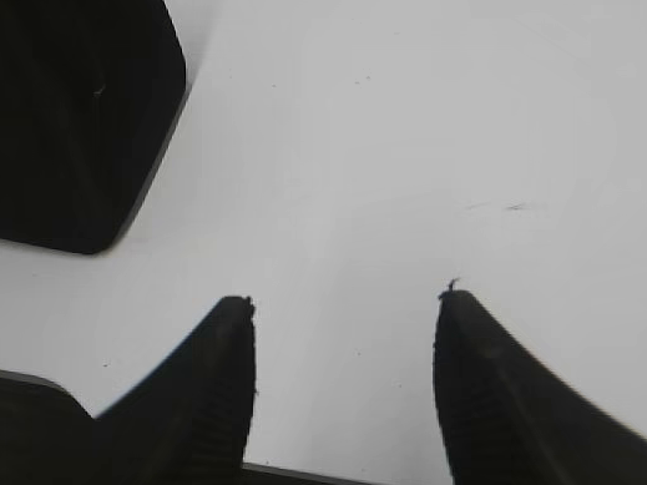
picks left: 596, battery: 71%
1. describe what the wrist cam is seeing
A mostly bare white surface with a few scuffs, two dark gripper fingers at the bottom and a black object in the upper left corner.
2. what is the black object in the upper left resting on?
It's resting on the white surface.
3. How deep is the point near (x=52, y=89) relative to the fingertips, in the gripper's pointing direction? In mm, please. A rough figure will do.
235
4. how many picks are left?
596 picks
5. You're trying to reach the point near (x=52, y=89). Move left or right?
left
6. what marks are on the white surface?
a few small dark scuffs and specks
